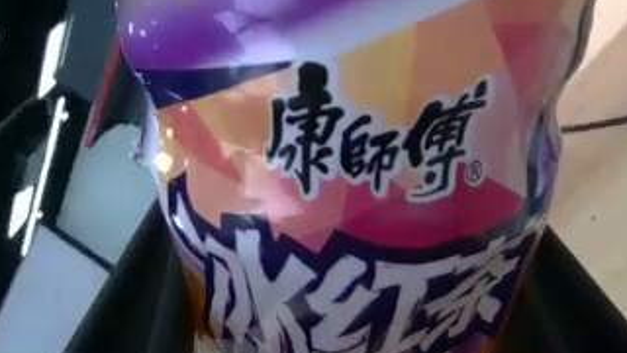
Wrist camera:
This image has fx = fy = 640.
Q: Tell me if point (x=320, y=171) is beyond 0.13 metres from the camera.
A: Nope.
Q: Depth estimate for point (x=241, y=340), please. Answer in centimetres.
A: Close to 9 centimetres.
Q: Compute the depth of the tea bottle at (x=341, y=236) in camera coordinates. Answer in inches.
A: It's about 3 inches away.
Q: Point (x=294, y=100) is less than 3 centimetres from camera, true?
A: Nope.
